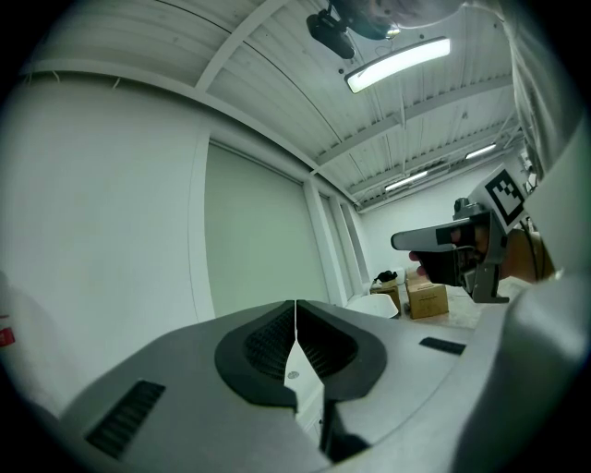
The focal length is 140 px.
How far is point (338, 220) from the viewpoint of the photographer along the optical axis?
2.736m

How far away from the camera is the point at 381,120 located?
1.380 metres

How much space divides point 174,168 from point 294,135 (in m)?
1.421

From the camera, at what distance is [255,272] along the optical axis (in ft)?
3.458

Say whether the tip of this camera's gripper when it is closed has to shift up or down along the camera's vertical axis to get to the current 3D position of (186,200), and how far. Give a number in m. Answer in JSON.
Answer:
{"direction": "up", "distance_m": 0.263}

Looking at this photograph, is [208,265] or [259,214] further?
[259,214]

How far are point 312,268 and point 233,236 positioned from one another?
41.52 inches

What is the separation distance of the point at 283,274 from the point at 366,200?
4196mm

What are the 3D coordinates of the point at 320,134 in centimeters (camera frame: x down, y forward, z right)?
(-133.9, 156.6, 33.0)

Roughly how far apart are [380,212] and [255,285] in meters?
4.575

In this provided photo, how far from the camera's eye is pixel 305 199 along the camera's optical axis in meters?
2.058

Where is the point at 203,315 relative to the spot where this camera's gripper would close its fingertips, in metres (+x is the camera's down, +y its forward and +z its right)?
(0.341, 0.458, -0.467)

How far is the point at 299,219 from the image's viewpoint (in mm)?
1774

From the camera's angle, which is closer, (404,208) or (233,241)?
(233,241)

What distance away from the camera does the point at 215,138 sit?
38.74 inches

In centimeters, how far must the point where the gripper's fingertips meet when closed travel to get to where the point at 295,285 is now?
133.0

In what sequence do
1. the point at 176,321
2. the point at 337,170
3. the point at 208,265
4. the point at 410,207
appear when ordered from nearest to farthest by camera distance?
the point at 176,321 → the point at 208,265 → the point at 337,170 → the point at 410,207

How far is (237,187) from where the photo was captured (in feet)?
3.748

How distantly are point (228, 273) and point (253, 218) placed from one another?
0.526 metres

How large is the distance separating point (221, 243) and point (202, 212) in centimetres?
26.2

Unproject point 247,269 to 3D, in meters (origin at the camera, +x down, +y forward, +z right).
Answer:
(0.247, 1.011, -0.361)

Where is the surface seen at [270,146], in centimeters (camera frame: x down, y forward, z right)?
(-103.1, 141.2, -29.0)

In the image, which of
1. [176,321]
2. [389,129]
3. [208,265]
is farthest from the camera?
[389,129]

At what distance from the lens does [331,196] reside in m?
2.799

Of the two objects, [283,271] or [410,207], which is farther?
[410,207]

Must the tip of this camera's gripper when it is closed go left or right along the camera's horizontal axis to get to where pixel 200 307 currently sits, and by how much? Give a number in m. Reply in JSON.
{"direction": "left", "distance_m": 0.480}

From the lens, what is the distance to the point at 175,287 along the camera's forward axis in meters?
0.514
